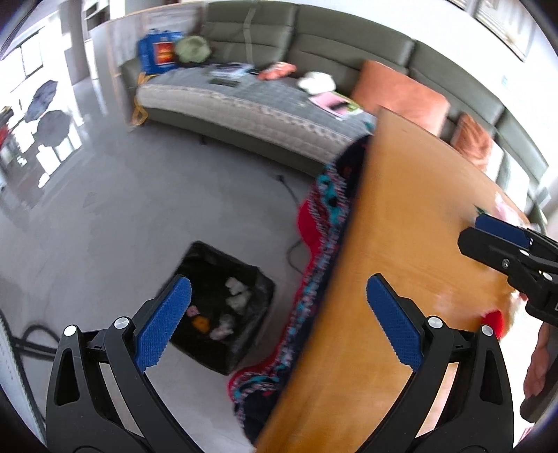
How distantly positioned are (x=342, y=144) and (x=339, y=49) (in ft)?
2.45

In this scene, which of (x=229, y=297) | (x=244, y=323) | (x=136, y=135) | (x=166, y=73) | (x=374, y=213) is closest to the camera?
(x=374, y=213)

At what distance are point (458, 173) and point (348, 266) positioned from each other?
1.385ft

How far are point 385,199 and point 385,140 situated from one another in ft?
0.56

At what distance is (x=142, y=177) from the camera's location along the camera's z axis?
1.09 metres

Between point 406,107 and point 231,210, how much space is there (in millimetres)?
1096

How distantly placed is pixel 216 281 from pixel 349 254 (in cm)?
67.6

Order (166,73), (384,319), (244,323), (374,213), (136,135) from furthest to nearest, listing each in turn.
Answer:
(136,135) > (166,73) > (244,323) > (374,213) > (384,319)

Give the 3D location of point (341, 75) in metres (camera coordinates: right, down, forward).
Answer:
(0.355, -0.867, 1.012)

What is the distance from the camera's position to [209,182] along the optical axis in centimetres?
112.7

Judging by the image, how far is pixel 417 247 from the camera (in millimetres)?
244

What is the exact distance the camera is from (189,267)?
26.87 inches

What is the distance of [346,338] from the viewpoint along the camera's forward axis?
0.17 m

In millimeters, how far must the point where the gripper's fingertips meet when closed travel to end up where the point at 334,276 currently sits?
104

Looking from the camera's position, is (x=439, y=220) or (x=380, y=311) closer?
(x=380, y=311)

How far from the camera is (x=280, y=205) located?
110.5 cm

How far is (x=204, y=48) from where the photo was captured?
1010 mm

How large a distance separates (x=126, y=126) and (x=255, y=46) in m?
1.16

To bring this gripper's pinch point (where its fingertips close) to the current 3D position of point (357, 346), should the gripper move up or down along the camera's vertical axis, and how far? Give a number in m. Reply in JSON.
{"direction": "down", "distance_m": 0.082}

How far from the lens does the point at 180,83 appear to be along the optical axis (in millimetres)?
938

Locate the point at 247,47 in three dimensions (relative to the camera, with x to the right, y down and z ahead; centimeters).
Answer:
(-22.2, -117.3, 107.5)

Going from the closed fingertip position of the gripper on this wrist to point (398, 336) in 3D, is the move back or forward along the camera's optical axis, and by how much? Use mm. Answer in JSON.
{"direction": "back", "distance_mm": 59}

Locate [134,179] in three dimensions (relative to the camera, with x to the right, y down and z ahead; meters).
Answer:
(-0.887, -0.264, 1.076)

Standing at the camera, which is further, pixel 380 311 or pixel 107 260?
pixel 107 260

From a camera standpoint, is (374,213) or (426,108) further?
(426,108)

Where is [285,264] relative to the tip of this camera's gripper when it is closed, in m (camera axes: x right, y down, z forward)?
(0.021, 0.147, 0.801)

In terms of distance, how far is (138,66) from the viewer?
0.92m
